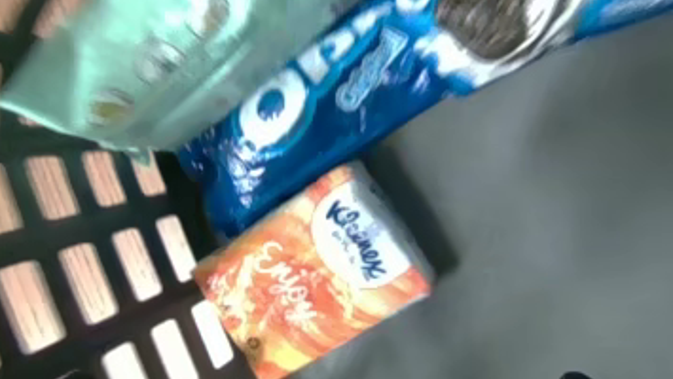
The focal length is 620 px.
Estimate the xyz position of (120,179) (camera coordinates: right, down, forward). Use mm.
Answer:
(-78, -4, 221)

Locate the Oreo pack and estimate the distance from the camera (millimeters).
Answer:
[471,38], 191 millimeters

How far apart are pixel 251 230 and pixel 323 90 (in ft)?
0.183

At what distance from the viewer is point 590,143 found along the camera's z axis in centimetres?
21.0

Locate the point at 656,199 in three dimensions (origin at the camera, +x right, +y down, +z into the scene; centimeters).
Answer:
(10.6, 0.3, 20.6)

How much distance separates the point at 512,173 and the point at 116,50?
13.7 cm

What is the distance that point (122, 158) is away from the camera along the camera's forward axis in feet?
0.738

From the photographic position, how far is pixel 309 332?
0.218m

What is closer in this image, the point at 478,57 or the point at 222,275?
the point at 478,57

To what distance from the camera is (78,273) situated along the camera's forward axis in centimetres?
19.2

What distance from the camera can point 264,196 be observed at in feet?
0.743

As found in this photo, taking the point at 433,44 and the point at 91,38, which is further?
the point at 433,44

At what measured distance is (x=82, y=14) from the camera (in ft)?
0.559

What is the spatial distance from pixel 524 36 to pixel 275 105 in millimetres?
83

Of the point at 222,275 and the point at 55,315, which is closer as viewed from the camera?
the point at 55,315

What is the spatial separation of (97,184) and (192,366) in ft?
0.238

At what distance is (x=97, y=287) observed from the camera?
196 mm

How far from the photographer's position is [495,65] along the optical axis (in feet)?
0.634
